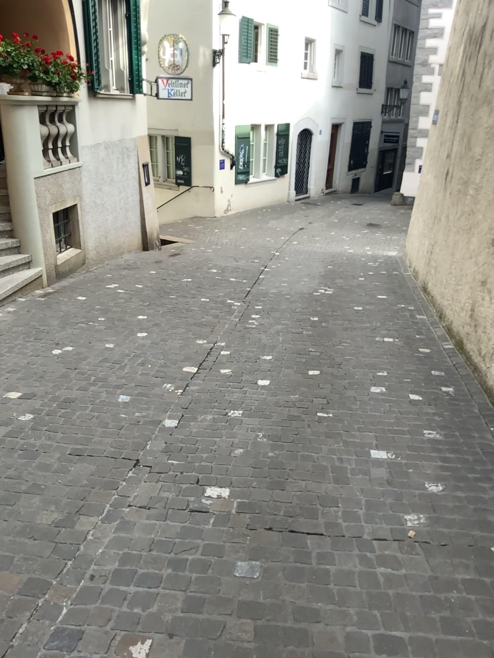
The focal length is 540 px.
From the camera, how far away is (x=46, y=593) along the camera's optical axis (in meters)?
2.04

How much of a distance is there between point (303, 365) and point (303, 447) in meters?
1.48

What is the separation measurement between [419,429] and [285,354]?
1614 mm

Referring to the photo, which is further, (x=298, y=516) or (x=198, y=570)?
(x=298, y=516)

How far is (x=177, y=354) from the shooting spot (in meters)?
4.73

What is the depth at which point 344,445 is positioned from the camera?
10.8ft

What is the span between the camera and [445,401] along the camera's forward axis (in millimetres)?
3998

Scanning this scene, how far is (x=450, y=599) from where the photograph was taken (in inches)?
81.3

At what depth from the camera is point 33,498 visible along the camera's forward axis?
263 cm

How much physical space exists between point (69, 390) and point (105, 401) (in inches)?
12.7

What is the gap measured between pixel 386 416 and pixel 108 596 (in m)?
2.25

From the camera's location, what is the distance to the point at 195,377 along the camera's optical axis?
14.0 feet

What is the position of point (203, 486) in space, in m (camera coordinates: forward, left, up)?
(2.79, 0.22, -0.84)

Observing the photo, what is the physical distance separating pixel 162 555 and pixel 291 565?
0.54 metres

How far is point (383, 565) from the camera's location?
7.33 ft

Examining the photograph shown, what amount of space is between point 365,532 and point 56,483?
1.54 m

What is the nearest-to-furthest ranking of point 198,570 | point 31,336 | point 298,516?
point 198,570, point 298,516, point 31,336

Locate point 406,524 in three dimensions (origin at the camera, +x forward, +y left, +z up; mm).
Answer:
(2504, -738, -932)

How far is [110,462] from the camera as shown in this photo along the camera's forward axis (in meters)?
2.99

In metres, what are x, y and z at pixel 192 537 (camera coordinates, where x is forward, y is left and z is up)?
(2.39, 0.23, -0.95)

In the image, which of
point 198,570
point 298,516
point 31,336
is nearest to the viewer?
point 198,570
